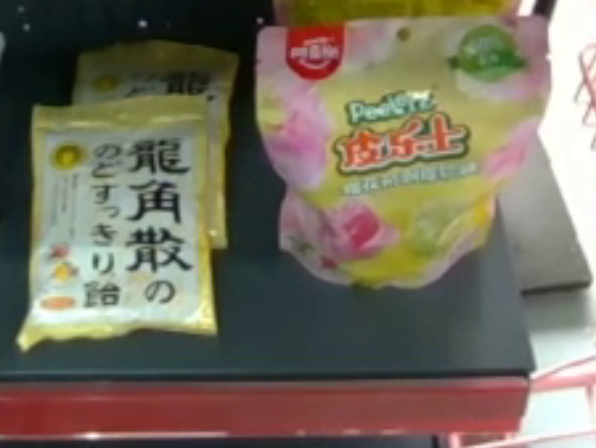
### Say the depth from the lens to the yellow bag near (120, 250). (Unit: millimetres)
roughly 624 millimetres

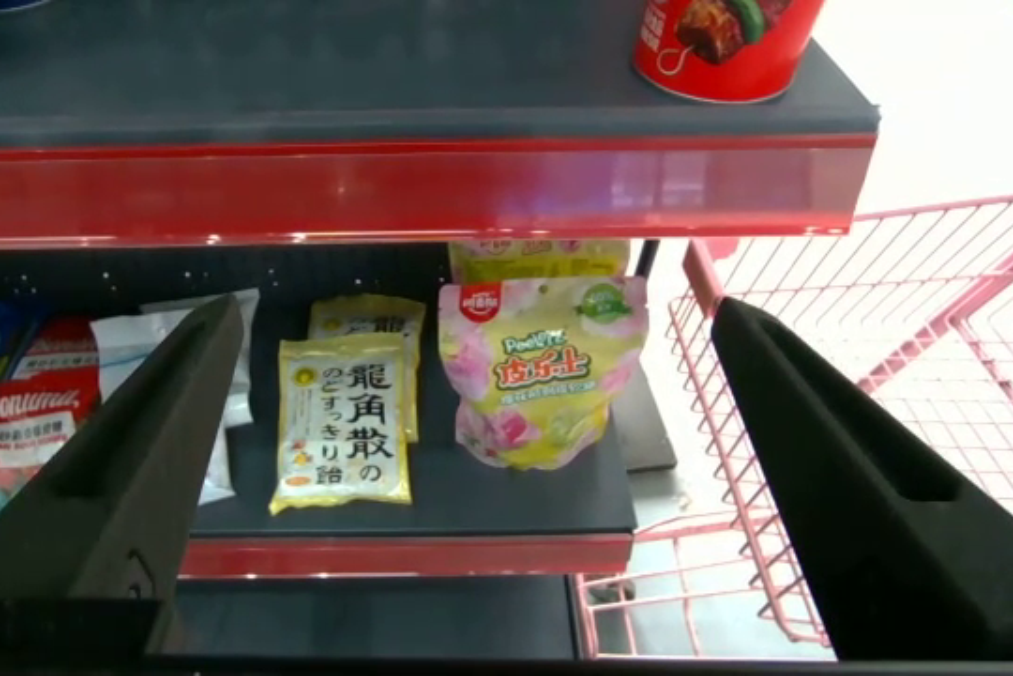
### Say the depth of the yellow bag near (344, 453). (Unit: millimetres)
roughly 615 millimetres

